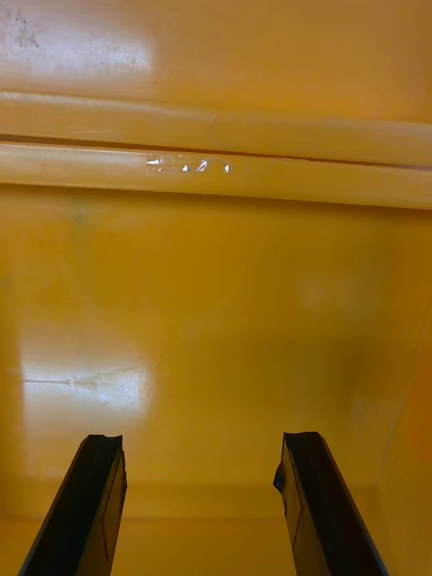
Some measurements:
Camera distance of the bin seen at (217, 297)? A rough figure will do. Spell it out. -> twenty-two centimetres
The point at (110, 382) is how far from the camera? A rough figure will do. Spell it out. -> twenty-four centimetres
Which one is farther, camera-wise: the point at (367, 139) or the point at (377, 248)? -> the point at (377, 248)
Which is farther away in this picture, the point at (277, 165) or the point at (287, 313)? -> the point at (287, 313)
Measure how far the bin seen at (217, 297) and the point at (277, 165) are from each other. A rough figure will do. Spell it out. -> ten centimetres
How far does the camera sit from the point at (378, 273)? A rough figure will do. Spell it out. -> twenty-two centimetres
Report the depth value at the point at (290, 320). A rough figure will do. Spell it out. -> twenty-three centimetres
